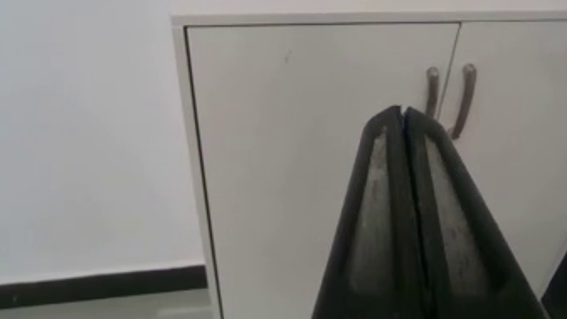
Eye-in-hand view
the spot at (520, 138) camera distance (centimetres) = 50.9
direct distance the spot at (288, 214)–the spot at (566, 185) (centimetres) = 30.4
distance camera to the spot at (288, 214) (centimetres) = 53.1
